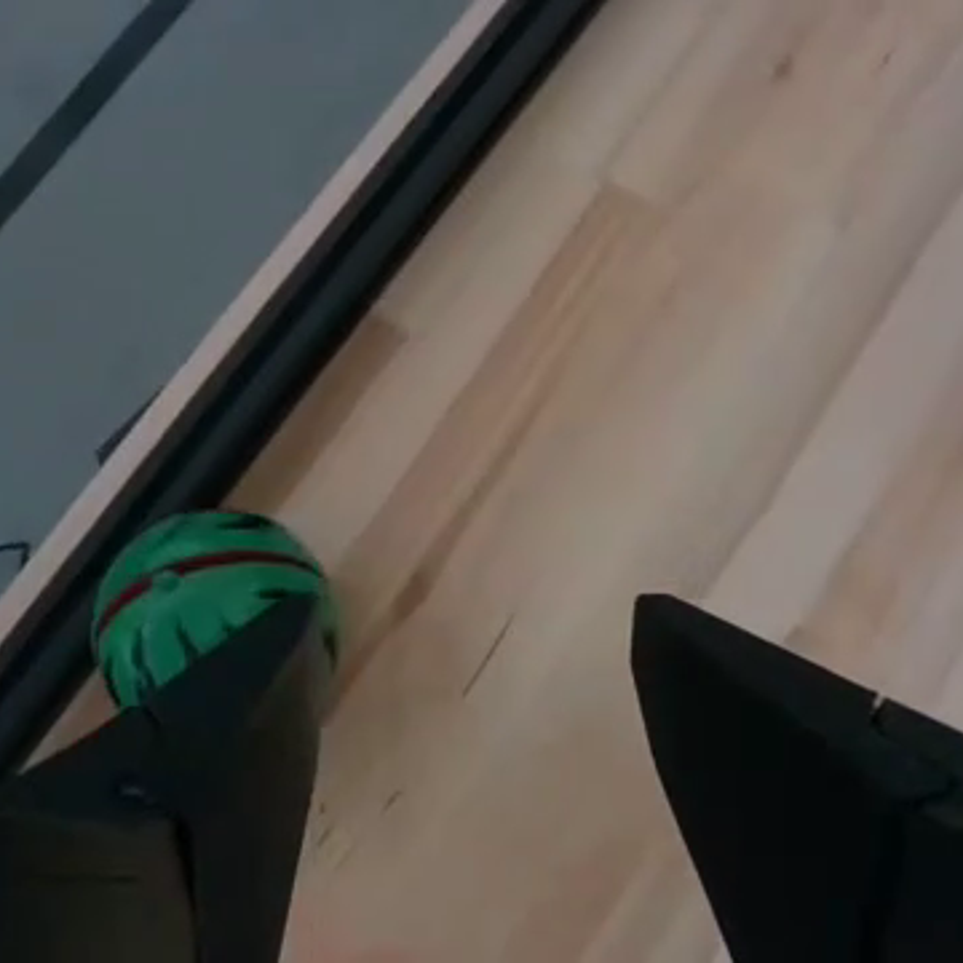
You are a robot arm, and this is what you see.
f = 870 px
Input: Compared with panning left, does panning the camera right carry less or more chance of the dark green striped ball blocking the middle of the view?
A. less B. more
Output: A
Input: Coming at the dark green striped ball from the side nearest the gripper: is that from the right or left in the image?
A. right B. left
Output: A
